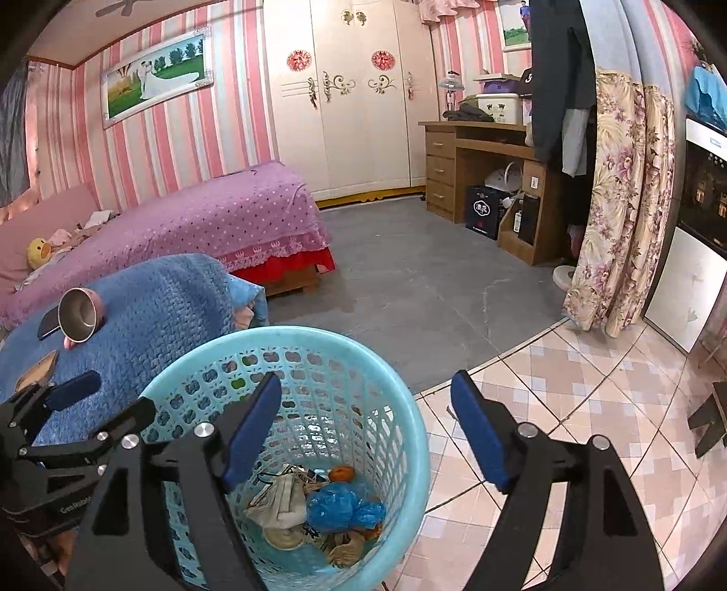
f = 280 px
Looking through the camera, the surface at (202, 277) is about 44 centimetres away.
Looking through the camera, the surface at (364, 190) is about 245 centimetres away.
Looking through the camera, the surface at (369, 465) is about 28 centimetres away.
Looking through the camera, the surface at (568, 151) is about 78 centimetres away.
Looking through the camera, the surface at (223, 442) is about 7 centimetres away.
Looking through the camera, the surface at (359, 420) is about 26 centimetres away.
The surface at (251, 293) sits 57 centimetres from the camera.
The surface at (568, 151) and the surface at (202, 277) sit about 129 centimetres from each other.
